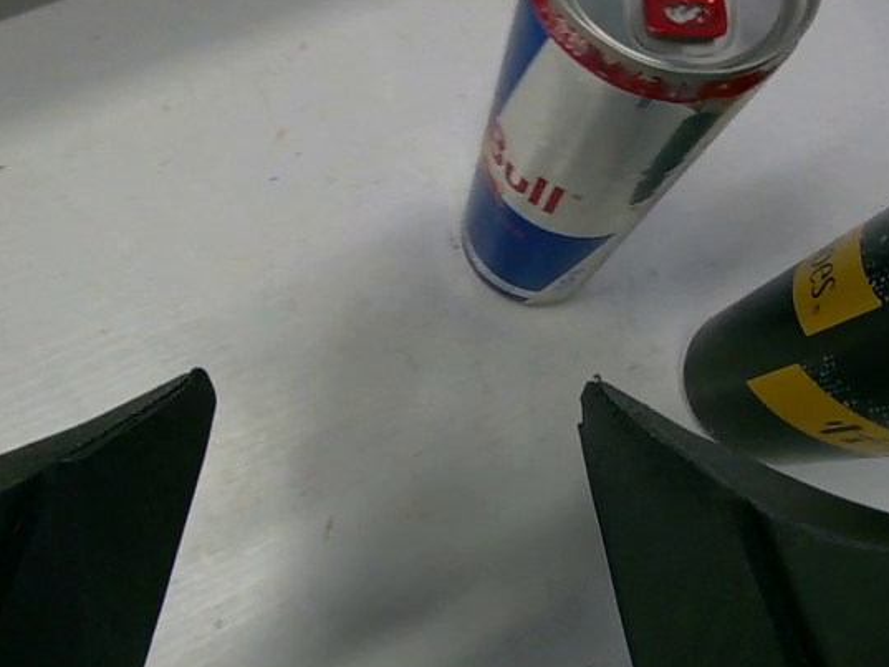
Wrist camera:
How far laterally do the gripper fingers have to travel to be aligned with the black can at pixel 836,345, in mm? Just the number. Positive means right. 100
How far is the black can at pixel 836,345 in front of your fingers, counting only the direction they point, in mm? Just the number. 7
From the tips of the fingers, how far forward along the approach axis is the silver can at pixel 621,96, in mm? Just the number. 25
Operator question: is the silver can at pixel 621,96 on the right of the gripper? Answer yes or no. Yes.
